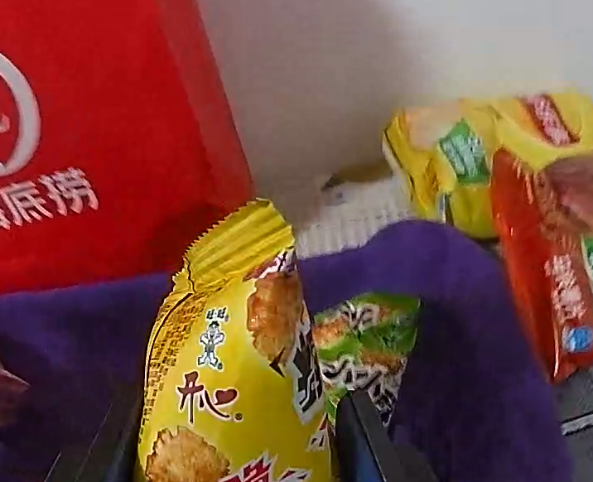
* **depth to the yellow snack packet @ (233, 437):** 8.4 cm
* **the red paper bag @ (18, 100) camera distance:** 21.5 cm
* **the purple cloth @ (464, 337) to the red paper bag @ (18, 100) dist:** 23.5 cm
* **front-most of the purple cloth @ (464, 337), the point at (373, 255):** the purple cloth @ (464, 337)
* **distance the yellow snack packet @ (233, 437) to the point at (323, 167):** 31.8 cm
